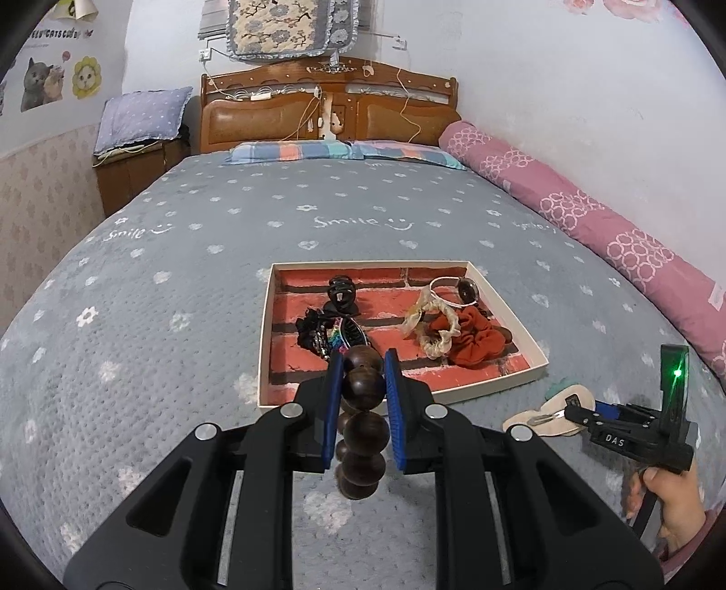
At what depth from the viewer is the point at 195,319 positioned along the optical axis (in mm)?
336

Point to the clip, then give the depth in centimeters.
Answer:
(547, 415), 24.4 centimeters

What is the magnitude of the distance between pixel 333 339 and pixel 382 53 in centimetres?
202.1

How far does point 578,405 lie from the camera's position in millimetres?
227

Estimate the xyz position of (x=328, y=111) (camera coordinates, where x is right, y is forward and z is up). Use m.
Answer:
(-0.214, 1.505, 1.119)

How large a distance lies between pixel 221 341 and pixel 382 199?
658mm

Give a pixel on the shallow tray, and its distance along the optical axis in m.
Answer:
[393,333], 0.353 m

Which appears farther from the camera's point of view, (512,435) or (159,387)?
(159,387)

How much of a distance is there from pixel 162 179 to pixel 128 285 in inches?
36.10

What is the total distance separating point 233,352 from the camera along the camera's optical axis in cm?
30.2

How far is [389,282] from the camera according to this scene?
1.463 feet

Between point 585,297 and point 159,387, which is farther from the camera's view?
point 585,297

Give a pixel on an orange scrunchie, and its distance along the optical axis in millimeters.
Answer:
(477, 338), 326 millimeters

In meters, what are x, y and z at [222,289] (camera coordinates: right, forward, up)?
(-0.216, 0.396, 0.000)

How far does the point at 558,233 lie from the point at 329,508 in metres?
0.99

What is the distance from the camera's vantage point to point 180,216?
2.050 feet

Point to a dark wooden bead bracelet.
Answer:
[361,419]

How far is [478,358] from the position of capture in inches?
11.91

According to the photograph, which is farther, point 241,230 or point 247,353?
point 241,230

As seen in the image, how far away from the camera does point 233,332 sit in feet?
1.08

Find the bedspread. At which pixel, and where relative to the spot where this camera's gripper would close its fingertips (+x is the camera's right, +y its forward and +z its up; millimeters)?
[181, 272], offset (-319, 289, 65)

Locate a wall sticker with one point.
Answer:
(54, 33)

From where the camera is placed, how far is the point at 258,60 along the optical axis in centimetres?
127.0
